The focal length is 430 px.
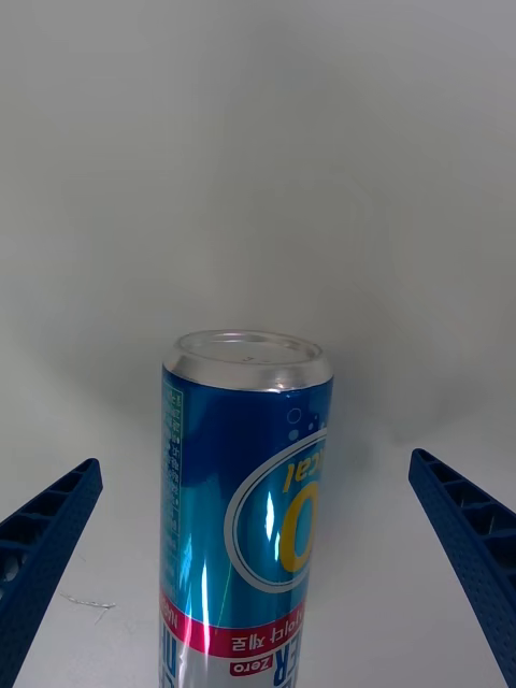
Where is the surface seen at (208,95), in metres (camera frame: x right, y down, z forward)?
(-0.016, -0.087, 0.144)

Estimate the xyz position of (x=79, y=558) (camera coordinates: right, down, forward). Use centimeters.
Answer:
(-8.4, 10.2, 20.2)

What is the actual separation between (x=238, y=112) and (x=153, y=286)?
0.069m

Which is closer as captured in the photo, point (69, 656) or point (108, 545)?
point (108, 545)

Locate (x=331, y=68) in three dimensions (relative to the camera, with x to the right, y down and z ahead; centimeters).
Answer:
(2.5, -8.9, 13.4)

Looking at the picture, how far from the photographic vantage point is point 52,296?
0.175 meters

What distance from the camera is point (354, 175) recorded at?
0.455 ft

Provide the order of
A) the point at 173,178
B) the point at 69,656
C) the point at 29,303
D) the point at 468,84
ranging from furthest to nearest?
the point at 69,656, the point at 29,303, the point at 173,178, the point at 468,84

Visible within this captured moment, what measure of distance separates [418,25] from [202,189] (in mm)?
83

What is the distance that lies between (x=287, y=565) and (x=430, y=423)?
6.9cm

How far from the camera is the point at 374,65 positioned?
0.131m

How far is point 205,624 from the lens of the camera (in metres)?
0.127

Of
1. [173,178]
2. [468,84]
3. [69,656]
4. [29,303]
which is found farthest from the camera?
[69,656]

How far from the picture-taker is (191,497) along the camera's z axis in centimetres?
11.9

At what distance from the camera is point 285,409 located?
0.366 ft

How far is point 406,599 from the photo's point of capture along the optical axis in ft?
0.544

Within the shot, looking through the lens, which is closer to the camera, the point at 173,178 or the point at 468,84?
the point at 468,84

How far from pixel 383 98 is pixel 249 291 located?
7.6 centimetres

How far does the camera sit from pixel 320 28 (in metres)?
0.132

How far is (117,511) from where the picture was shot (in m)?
0.190

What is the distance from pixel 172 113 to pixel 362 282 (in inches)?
3.53

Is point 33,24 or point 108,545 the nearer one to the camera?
point 33,24

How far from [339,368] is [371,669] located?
0.433ft
